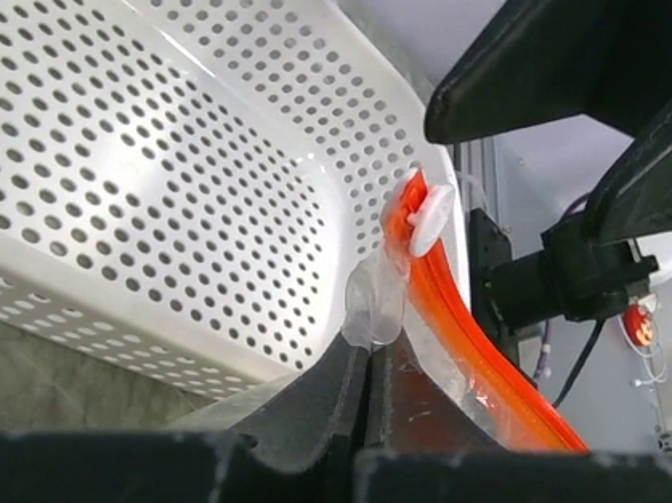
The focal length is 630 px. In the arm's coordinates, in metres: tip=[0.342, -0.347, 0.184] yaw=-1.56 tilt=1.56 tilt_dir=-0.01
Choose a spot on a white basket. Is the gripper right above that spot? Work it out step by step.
White basket: pixel (154, 144)
Spot straight below the gripper: (378, 328)
Error right in the image ~ -0.008 m
Error up in the image ~ 0.168 m
Image right, in the arm's axes = (cos(yaw), sin(yaw)) = (cos(-1.56), sin(-1.56)) = (0.011, -1.000)
Image up, in the arm's axes = (-sin(yaw), cos(yaw)) = (1.000, 0.011)
Move = error right * image right + error up * image up = -0.008 * (0.011, -1.000) + 0.168 * (1.000, 0.011) = (0.168, 0.010) m
Goal = tip + move = (0.342, -0.347) + (0.168, 0.010) = (0.510, -0.337) m
Length of the move = sqrt(0.168**2 + 0.010**2) = 0.168 m
Lined up (within 0.02 m)? 0.168 >= 0.02, so no
